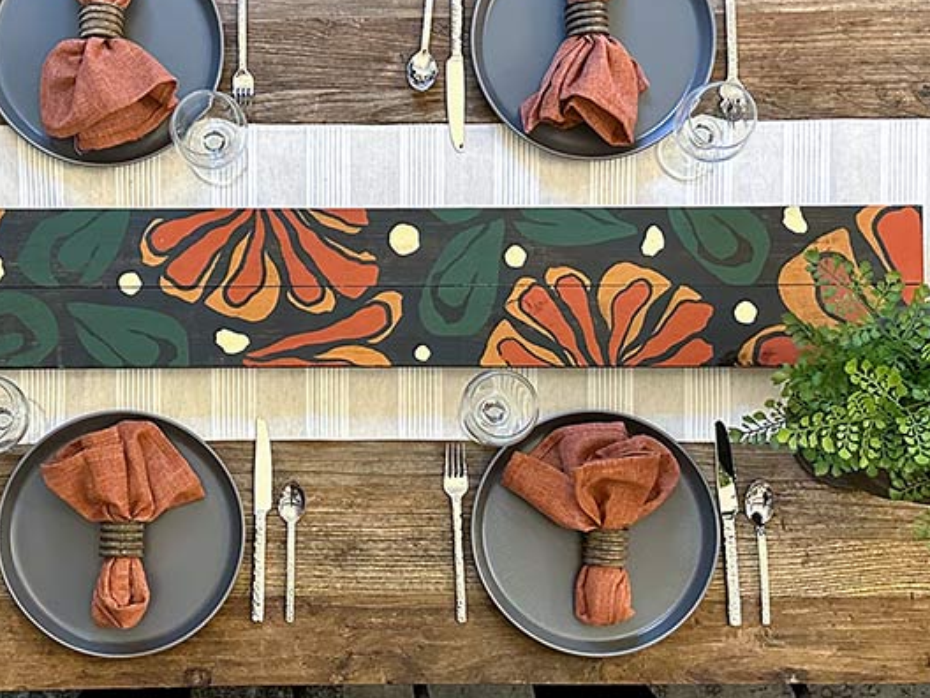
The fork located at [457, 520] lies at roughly 198.3 cm from the camera.
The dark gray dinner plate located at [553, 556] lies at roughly 196.9 cm from the camera.
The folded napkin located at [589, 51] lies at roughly 195.2 cm from the camera.
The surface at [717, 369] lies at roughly 199.4 cm from the camera.
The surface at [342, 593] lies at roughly 198.9 cm from the camera.
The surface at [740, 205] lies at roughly 199.6 cm from the camera.
